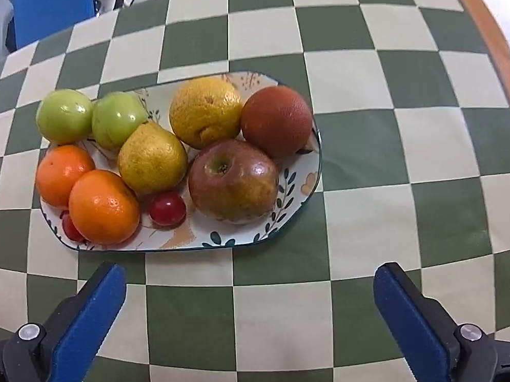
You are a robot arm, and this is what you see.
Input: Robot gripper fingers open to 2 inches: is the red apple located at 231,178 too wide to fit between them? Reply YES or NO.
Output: YES
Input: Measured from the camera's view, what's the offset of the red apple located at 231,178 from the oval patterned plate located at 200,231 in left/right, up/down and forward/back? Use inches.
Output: right by 1.1, then up by 1.7, then back by 1.6
